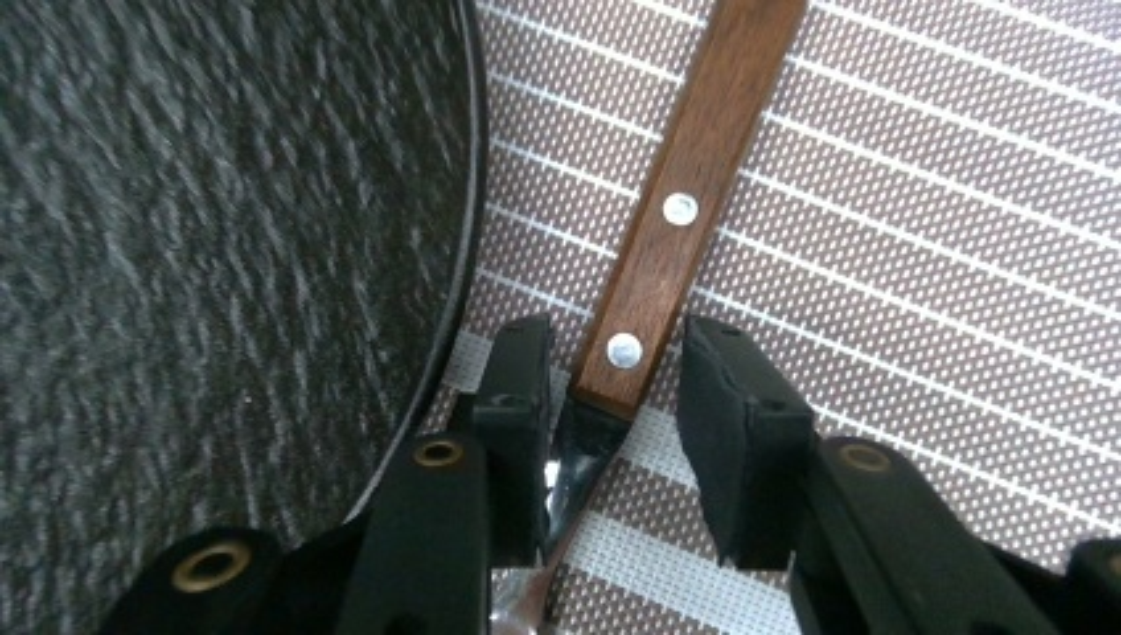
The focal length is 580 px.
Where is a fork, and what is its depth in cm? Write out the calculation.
Location: (670, 226)
Edges: (603, 297), (674, 326)
Size in pixels = sqrt((674 - 603)^2 + (326 - 297)^2) = 77 px
Physical size ≈ 1.2 cm
Depth = focal length * physical size / size in pixels = 580 * 1.2 / 77 = 9.0 cm
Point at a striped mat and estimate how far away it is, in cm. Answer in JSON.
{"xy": [926, 199], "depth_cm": 11.6}
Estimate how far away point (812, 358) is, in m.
0.114
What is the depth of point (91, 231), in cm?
11.3
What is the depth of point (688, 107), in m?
0.092
